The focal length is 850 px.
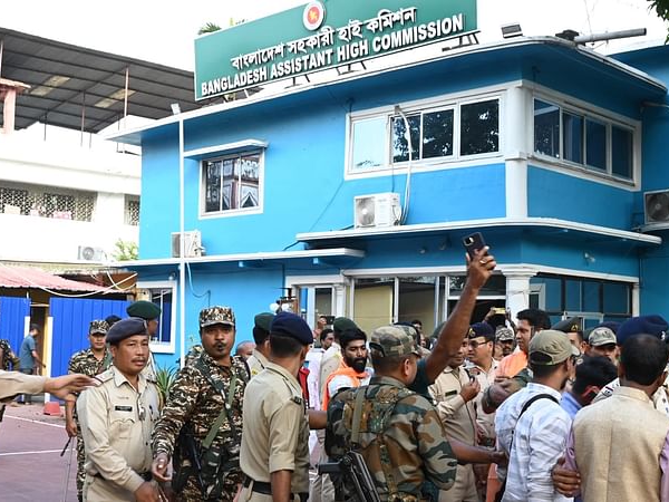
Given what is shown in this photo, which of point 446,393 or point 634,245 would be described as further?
point 634,245

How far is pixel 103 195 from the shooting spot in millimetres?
28460

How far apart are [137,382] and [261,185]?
12174 mm

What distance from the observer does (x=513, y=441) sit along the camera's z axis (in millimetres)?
4388

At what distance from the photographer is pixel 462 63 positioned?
13.4 m

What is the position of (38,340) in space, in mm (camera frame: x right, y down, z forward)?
(-7430, 2252, 21151)

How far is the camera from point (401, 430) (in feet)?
12.8

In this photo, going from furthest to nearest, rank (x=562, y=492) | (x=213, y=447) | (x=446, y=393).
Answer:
(x=446, y=393), (x=213, y=447), (x=562, y=492)

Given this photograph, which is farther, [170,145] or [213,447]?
[170,145]

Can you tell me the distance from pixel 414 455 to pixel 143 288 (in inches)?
636

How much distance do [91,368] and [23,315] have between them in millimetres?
12886

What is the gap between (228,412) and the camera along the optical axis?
5.12 metres

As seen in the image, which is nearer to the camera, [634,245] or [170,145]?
[634,245]

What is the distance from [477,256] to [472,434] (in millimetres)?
2051

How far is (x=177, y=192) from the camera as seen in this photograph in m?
18.7

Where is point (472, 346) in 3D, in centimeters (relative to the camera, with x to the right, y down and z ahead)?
(117, 81, 718)

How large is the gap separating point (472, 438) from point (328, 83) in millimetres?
10262

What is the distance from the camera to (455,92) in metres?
13.8

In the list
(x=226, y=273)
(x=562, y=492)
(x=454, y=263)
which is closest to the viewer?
(x=562, y=492)

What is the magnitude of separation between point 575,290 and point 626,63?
14.4 feet

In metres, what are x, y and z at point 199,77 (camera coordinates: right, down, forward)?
(-2.94, -3.76, 18.30)

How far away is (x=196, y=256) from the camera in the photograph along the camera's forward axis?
17849 mm

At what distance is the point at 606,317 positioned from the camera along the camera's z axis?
47.2 ft
